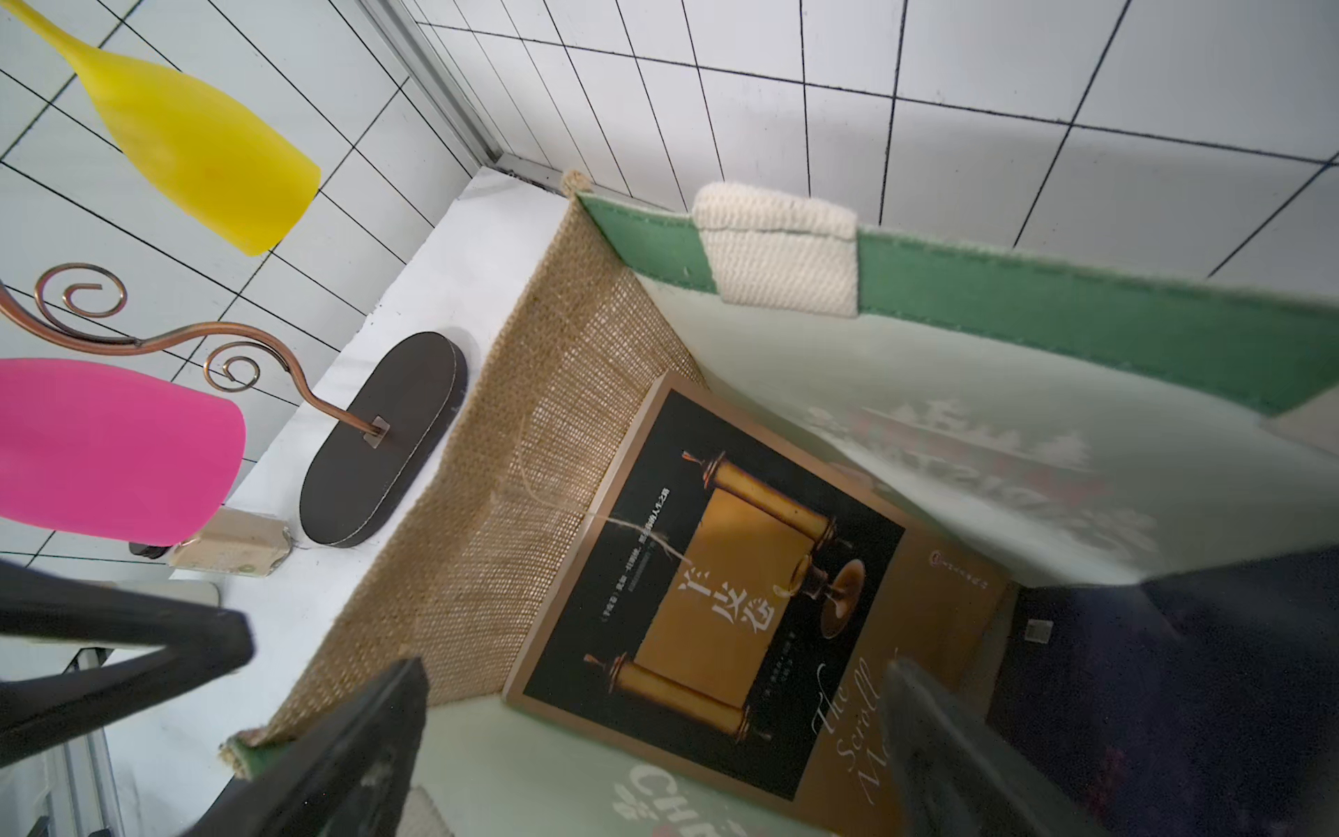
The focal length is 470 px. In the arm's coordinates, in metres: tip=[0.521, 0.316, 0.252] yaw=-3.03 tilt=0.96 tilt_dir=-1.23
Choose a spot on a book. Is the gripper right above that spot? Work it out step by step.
Book: at (746, 585)
Where the gripper would land: (745, 677)
Error right in the picture: about 0.005 m
Error up in the picture: about 0.035 m
Picture right, in the arm's axes = (cos(yaw), sin(yaw)) = (cos(-3.03), sin(-3.03)) = (-0.994, -0.111)
Picture up, in the arm's axes = (-sin(yaw), cos(yaw)) = (0.111, -0.994)
Move = error right * picture right + error up * picture up = 0.005 * (-0.994, -0.111) + 0.035 * (0.111, -0.994) = (-0.001, -0.035) m
Target = tip + move = (0.521, 0.316) + (-0.001, -0.035) = (0.520, 0.281) m
Distance to move = sqrt((-0.001)^2 + (-0.035)^2) = 0.035 m
Lined up (within 0.02 m)? 0.035 >= 0.02, so no
